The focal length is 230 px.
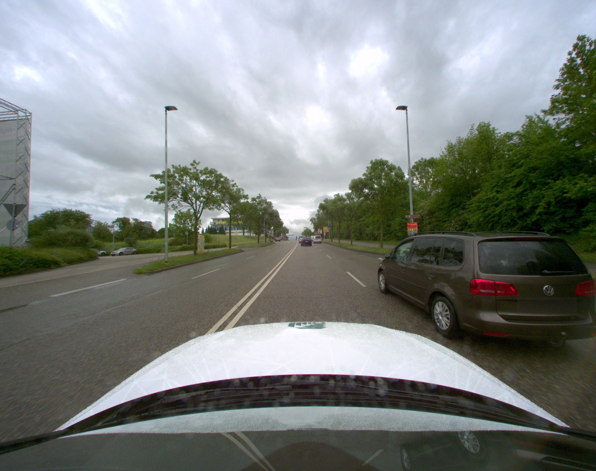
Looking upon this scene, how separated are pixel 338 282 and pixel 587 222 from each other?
14.1m

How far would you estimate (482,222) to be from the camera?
14.4 meters

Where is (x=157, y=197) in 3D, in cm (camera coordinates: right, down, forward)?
(-1110, -295, 1831)

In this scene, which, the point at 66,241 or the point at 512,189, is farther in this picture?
the point at 66,241

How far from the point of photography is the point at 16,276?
1088 cm

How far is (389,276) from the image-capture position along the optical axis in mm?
5683

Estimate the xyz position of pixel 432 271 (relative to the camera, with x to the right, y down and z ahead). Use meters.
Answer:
(2.23, 0.59, 3.73)

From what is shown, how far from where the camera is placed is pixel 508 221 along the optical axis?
13.2 meters

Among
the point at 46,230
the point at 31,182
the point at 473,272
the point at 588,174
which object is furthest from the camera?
the point at 46,230

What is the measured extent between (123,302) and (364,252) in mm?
17963

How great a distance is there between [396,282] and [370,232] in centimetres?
3876

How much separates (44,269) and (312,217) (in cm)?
6874

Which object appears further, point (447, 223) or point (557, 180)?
point (447, 223)

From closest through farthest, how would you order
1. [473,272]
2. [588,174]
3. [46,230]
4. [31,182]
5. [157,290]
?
[473,272], [157,290], [588,174], [31,182], [46,230]

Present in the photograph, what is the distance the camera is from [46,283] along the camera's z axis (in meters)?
9.41

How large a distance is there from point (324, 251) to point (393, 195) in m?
8.47

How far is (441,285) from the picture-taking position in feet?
11.3

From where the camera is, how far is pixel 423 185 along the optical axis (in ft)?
89.5

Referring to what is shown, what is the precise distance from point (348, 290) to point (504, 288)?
13.4 ft

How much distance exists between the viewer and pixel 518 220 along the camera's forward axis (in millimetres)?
12861

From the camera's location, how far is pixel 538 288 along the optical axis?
7.63 ft

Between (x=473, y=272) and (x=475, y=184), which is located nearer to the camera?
(x=473, y=272)

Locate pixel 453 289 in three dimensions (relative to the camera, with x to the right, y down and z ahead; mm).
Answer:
(2197, 752, 3165)
